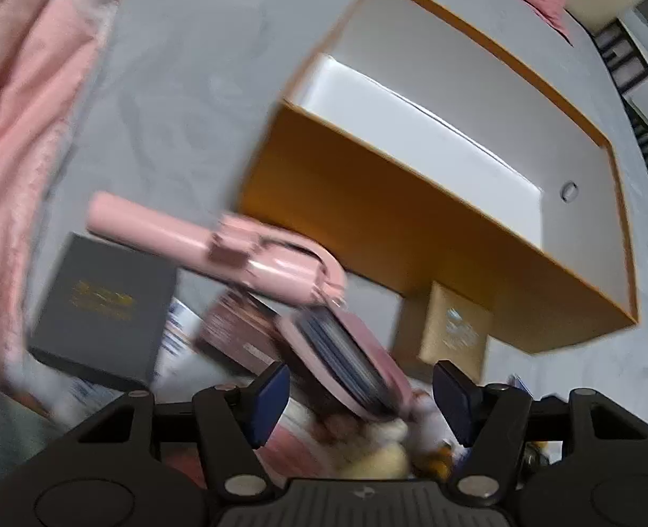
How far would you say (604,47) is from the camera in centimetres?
91.8

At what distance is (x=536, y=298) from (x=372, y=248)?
11.9cm

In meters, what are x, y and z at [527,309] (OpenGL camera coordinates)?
(0.147, -0.033, -0.258)

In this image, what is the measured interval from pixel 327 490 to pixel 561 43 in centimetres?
107.4

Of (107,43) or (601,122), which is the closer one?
(107,43)

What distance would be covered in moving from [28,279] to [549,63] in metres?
0.88

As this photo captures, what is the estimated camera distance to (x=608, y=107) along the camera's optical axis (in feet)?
2.35

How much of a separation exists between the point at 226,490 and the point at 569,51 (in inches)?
42.79

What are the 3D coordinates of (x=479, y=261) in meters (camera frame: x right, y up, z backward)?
(0.095, 0.002, -0.229)

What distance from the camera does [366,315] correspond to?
0.912 feet

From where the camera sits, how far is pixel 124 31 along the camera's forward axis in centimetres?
28.0

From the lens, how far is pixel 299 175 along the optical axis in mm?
216

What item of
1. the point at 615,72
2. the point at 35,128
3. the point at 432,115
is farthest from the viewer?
the point at 615,72

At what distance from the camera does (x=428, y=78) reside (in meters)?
0.33

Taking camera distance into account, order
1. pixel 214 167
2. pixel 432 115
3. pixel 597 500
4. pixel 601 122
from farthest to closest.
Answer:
pixel 601 122 > pixel 432 115 > pixel 214 167 > pixel 597 500

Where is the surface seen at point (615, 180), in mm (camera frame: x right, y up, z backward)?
(288, 87, -311)

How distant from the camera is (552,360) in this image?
13.02 inches

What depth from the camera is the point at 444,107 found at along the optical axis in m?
0.35

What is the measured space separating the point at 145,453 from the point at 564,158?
0.43 metres

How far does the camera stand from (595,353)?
1.190ft

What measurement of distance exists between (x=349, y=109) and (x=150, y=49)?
192 millimetres

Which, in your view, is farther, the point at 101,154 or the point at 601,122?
the point at 601,122
